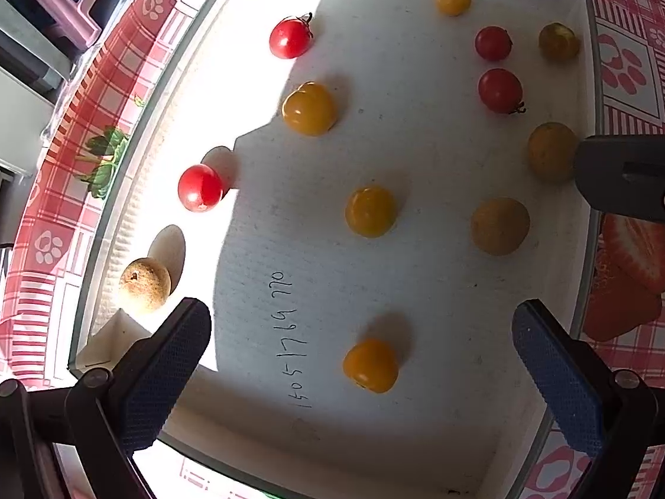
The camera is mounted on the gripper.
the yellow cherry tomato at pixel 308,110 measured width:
2.3 centimetres
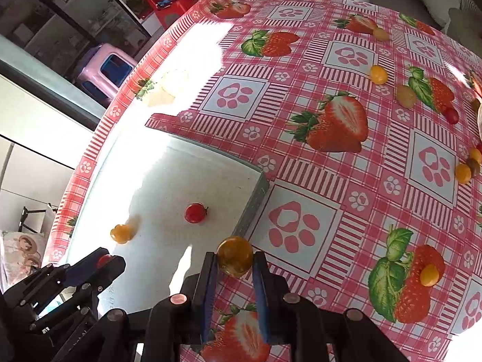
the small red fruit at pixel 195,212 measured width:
2.0 centimetres
